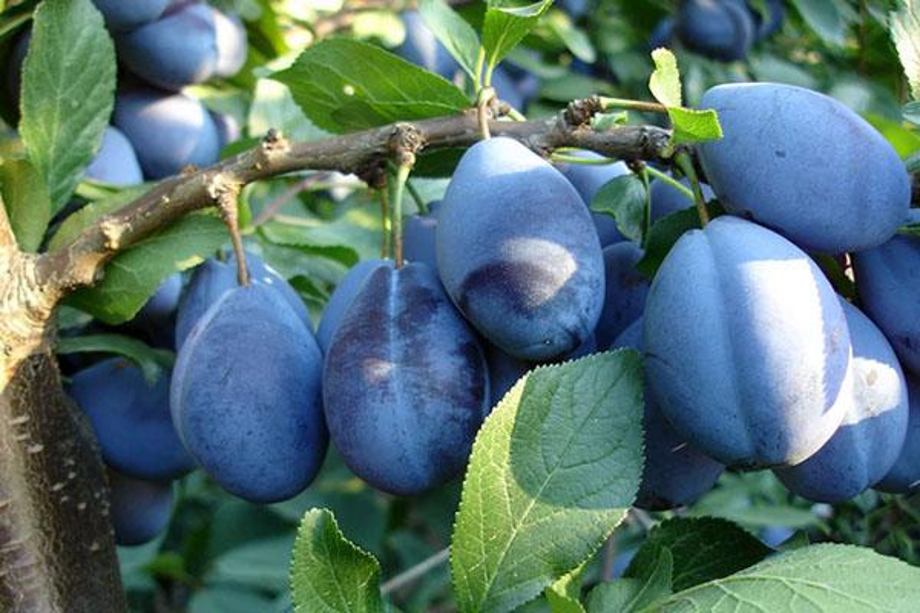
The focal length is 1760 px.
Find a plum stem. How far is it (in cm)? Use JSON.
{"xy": [397, 210], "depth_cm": 36.7}
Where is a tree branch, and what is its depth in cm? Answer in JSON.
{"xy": [327, 158], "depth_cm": 36.9}
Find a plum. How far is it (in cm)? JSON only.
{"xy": [747, 345], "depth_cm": 32.5}
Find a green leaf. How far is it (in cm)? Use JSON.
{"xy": [365, 88], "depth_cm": 38.7}
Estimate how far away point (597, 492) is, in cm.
33.6
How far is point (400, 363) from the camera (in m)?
0.348
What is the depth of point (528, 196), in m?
0.344
